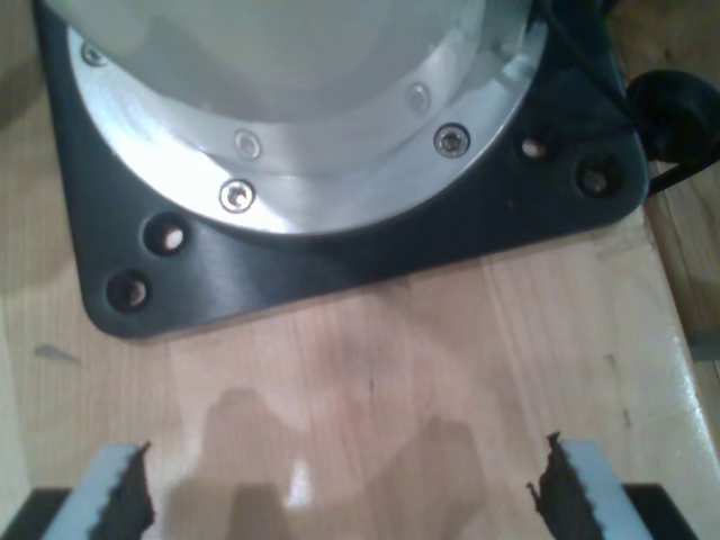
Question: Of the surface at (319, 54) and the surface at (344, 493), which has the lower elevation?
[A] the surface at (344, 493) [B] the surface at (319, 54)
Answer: A

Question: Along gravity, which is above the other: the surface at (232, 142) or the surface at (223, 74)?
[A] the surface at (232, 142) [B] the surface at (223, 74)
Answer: B

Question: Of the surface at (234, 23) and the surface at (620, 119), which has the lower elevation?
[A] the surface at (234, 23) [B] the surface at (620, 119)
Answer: B

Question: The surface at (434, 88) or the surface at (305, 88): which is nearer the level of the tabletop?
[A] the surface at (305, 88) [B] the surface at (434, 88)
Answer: B

